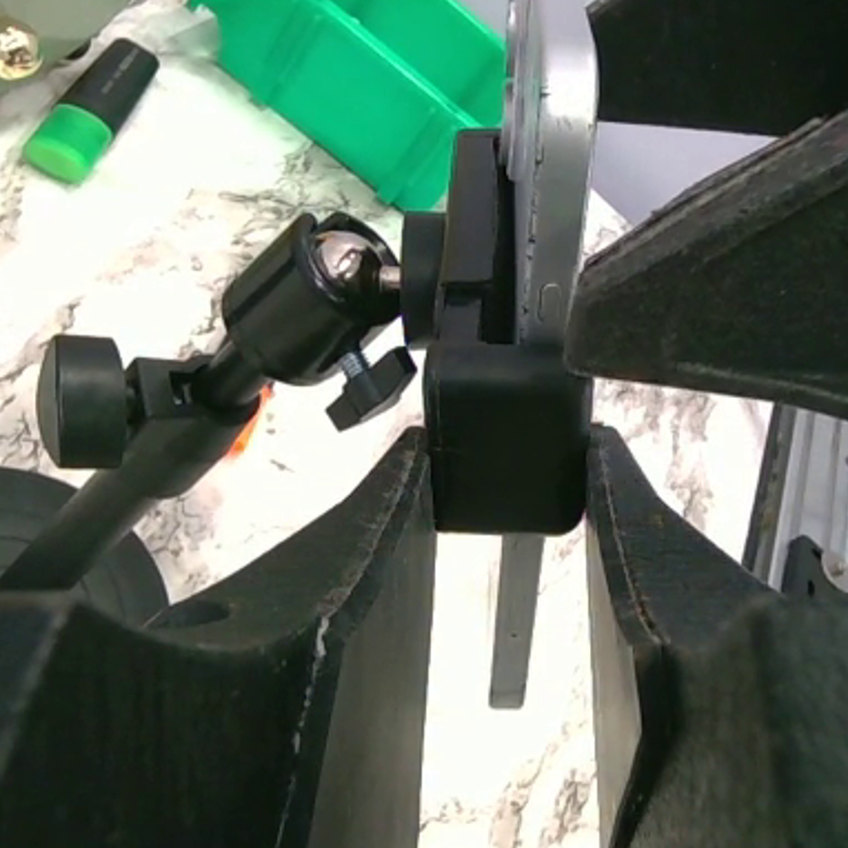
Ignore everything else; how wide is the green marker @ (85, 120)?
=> 27 mm
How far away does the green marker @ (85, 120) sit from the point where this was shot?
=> 388 mm
